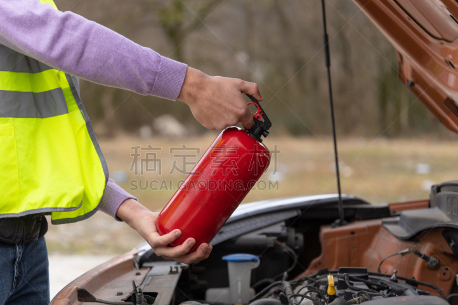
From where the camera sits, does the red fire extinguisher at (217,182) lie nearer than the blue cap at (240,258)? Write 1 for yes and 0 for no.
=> 1
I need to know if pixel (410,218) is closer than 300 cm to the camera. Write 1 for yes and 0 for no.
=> 1
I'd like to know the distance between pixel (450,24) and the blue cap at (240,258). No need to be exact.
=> 57 cm.
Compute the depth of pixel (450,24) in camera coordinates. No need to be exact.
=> 113 cm.
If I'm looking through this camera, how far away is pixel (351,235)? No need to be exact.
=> 136 cm.
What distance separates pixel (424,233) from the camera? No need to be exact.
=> 122 cm.
